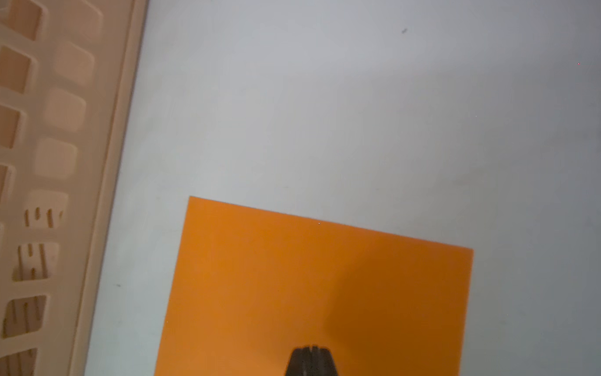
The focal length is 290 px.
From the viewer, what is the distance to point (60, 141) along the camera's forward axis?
0.141m

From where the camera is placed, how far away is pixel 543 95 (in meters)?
0.095

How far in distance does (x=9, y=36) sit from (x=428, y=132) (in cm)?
16.0

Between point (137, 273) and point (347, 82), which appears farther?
point (137, 273)

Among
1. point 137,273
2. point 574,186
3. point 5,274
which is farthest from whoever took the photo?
point 137,273

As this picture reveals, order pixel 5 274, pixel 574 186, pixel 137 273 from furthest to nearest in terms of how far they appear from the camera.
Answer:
pixel 137 273, pixel 5 274, pixel 574 186

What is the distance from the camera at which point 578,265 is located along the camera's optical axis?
0.085 m

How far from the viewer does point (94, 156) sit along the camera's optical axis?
0.472 ft

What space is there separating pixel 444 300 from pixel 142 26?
19.0 cm

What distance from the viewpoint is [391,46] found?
115 mm

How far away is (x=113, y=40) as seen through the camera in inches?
5.92

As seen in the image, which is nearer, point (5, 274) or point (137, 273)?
point (5, 274)

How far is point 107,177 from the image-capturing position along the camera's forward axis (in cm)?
15.0

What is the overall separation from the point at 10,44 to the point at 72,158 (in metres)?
0.047

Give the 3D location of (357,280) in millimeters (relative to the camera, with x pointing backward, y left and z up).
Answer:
(-106, -21, -31)

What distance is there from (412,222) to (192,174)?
9.8 cm

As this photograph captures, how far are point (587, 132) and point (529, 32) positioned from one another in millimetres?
36

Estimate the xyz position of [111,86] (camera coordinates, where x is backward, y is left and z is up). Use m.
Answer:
(-0.151, 0.095, 0.047)

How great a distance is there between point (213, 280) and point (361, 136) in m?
0.083

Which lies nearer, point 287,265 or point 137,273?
point 287,265

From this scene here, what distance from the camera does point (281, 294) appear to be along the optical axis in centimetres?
11.5

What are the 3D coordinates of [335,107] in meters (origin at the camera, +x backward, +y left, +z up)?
(-0.120, -0.014, 0.030)

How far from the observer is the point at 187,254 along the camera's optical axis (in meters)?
0.133
